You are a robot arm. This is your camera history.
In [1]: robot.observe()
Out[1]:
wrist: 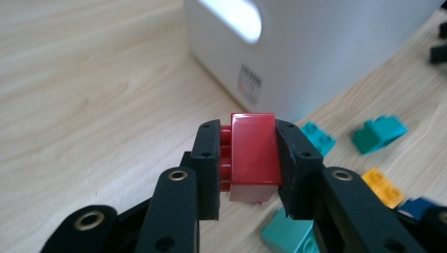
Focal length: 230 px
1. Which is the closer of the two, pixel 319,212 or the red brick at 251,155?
pixel 319,212
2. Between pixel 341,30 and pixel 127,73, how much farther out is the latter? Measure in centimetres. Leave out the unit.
13.0
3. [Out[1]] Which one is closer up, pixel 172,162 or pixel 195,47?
pixel 172,162
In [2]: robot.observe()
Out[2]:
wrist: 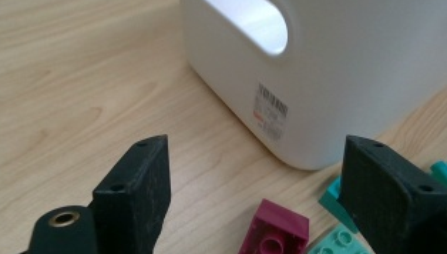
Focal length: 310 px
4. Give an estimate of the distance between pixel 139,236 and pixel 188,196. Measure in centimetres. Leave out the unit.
13.2
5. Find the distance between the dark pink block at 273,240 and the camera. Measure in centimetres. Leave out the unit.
17.2
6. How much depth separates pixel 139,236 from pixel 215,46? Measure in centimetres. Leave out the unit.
13.4
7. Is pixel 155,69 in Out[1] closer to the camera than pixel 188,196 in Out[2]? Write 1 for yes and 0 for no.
0
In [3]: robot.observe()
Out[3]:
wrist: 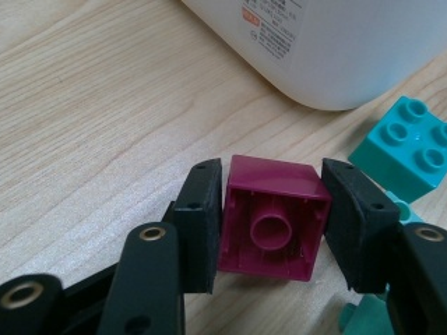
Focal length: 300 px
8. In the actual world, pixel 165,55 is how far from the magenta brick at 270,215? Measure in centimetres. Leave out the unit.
10.8
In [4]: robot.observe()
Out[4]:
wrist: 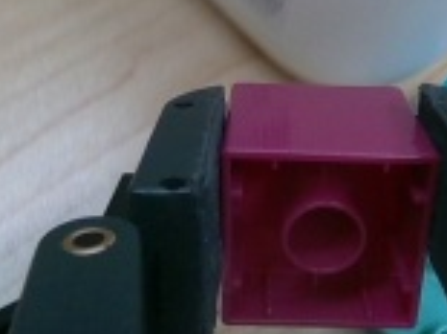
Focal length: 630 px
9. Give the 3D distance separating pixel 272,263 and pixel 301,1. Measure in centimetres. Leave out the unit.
7.4
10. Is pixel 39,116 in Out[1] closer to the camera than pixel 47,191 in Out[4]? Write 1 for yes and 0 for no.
0
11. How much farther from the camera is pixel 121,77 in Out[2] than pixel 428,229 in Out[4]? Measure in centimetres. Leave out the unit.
17.8
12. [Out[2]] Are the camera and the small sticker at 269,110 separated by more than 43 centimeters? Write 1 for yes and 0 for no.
0
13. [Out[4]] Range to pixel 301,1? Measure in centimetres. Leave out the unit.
14.6
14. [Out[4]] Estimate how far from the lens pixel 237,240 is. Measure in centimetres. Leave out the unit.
9.5
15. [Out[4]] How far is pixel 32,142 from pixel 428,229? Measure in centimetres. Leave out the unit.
11.1
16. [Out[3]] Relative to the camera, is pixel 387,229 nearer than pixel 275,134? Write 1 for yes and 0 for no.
1
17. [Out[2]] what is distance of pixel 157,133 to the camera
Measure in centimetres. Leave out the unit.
23.5
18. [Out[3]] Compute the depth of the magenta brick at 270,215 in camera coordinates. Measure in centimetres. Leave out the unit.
8.1
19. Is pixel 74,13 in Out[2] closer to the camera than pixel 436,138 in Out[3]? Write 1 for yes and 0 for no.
0
